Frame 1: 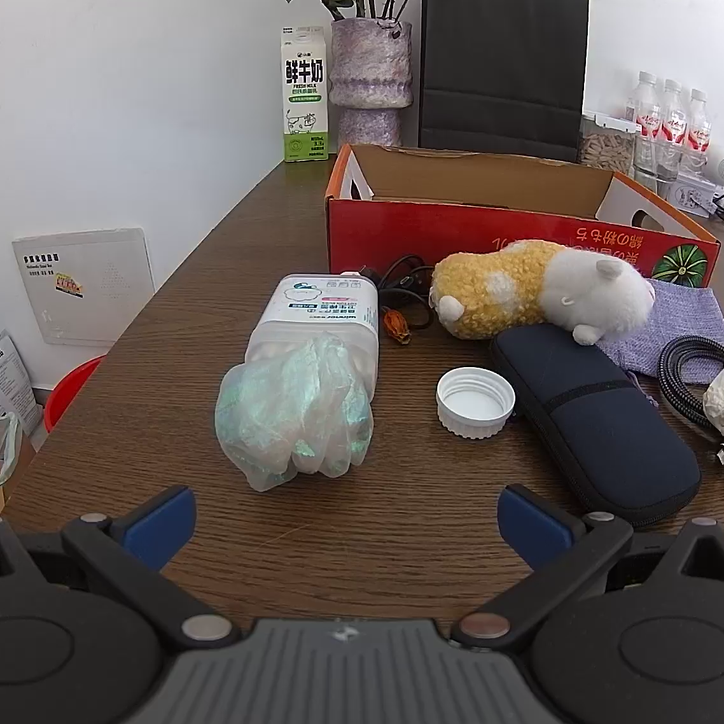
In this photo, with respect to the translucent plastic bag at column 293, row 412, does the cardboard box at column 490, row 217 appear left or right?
right
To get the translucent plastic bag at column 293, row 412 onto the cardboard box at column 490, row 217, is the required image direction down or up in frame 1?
up
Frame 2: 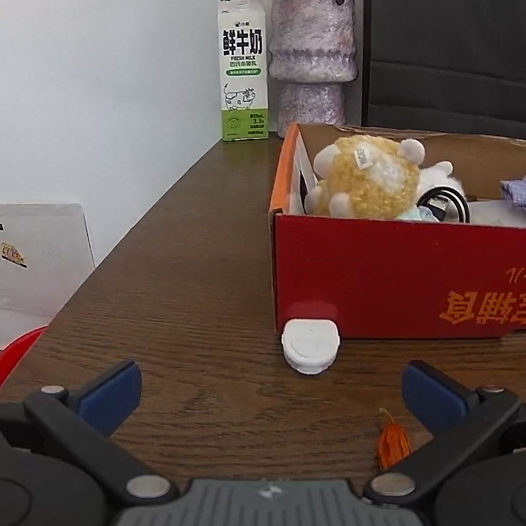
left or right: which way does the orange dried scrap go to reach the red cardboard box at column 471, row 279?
right
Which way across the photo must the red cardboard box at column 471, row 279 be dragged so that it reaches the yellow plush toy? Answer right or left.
left
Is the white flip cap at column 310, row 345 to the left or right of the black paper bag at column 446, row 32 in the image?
left
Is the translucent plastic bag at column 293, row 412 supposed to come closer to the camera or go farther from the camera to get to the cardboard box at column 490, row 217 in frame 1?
farther
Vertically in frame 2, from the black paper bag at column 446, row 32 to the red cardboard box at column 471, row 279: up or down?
down
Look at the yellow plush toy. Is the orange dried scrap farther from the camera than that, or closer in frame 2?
closer
